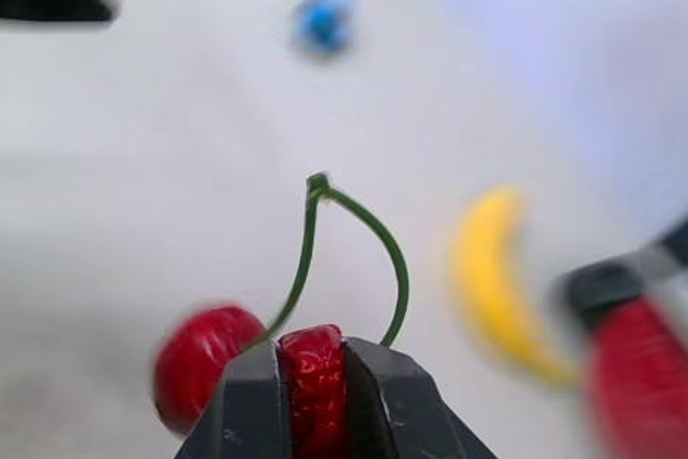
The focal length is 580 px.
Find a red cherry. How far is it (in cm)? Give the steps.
Position in the image: (194, 354)
Edge pixels: (158, 411), (236, 307)
Apparent span = √((236 − 158)² + (411 − 307)²) = 130 px
Actual span ≈ 2.5 cm
Depth = focal length × actual span ÷ apparent span = 580 × 2.5 ÷ 130 = 11.2 cm
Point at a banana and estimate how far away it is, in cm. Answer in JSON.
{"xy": [487, 287], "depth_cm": 40.5}
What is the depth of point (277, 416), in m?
0.07
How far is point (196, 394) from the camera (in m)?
0.11
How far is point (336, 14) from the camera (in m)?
0.56
